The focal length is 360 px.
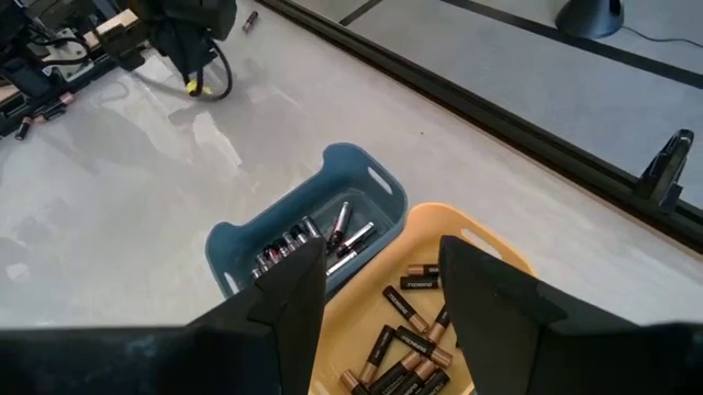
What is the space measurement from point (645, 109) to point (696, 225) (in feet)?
4.40

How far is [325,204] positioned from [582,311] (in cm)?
28.9

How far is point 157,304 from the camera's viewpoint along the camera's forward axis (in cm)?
33.7

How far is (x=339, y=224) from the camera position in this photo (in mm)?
326

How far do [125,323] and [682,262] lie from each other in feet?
1.53

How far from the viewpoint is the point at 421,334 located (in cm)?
26.5

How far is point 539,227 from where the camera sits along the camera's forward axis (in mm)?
294

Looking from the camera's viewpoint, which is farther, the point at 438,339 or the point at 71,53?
the point at 71,53

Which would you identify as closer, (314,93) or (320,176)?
(320,176)

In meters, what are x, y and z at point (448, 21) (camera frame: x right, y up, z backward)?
(0.510, 0.903, -1.822)

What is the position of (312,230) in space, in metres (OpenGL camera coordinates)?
(-0.034, -0.032, -0.329)

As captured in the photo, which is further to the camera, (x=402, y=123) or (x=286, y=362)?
(x=402, y=123)

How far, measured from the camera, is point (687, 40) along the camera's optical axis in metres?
1.39

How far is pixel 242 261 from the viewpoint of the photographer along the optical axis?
31.9 centimetres

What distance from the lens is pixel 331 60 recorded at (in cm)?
47.7

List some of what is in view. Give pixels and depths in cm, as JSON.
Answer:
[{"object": "orange tray", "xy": [357, 322], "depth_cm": 28.0}]

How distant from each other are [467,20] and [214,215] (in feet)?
6.02

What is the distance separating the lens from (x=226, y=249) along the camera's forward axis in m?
0.30
